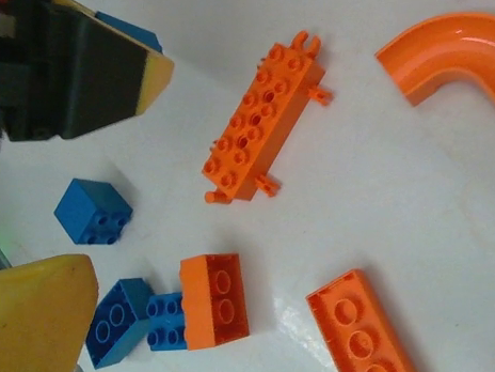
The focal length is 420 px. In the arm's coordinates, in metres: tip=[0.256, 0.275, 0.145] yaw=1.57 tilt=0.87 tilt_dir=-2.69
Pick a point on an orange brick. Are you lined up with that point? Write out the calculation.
Orange brick: pixel (212, 303)
Going straight down, the gripper lands at: (426, 265)
Error right in the image ~ -0.110 m
Error up in the image ~ -0.021 m
Image right, in the arm's axes = (cos(yaw), sin(yaw)) = (cos(1.57), sin(1.57)) = (0.001, 1.000)
Image up, in the arm's axes = (-sin(yaw), cos(yaw)) = (-1.000, 0.001)
Move = error right * image right + error up * image up = -0.110 * (0.001, 1.000) + (-0.021) * (-1.000, 0.001) = (0.021, -0.110) m
Target = tip + move = (0.256, 0.275) + (0.021, -0.110) = (0.277, 0.165) m
Distance to move = sqrt(0.021**2 + (-0.110)**2) = 0.112 m
Lined up (within 0.02 m)? 0.112 >= 0.02, so no
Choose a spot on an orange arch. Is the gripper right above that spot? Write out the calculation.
Orange arch: pixel (485, 49)
Going straight down, the gripper lands at: (426, 265)
Error right in the image ~ 0.040 m
Error up in the image ~ 0.102 m
Image right, in the arm's axes = (cos(yaw), sin(yaw)) = (cos(1.57), sin(1.57)) = (0.001, 1.000)
Image up, in the arm's axes = (-sin(yaw), cos(yaw)) = (-1.000, 0.001)
Move = error right * image right + error up * image up = 0.040 * (0.001, 1.000) + 0.102 * (-1.000, 0.001) = (-0.102, 0.040) m
Target = tip + move = (0.256, 0.275) + (-0.102, 0.040) = (0.154, 0.315) m
Distance to move = sqrt((-0.102)**2 + 0.040**2) = 0.110 m
Lined up (within 0.02 m)? 0.110 >= 0.02, so no
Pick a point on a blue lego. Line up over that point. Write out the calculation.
Blue lego: pixel (92, 212)
Going straight down, the gripper lands at: (426, 265)
Error right in the image ~ -0.219 m
Error up in the image ~ 0.031 m
Image right, in the arm's axes = (cos(yaw), sin(yaw)) = (cos(1.57), sin(1.57)) = (0.001, 1.000)
Image up, in the arm's axes = (-sin(yaw), cos(yaw)) = (-1.000, 0.001)
Move = error right * image right + error up * image up = -0.219 * (0.001, 1.000) + 0.031 * (-1.000, 0.001) = (-0.031, -0.219) m
Target = tip + move = (0.256, 0.275) + (-0.031, -0.219) = (0.225, 0.056) m
Distance to move = sqrt((-0.031)**2 + (-0.219)**2) = 0.221 m
Lined up before moving (within 0.02 m)? 0.221 >= 0.02, so no
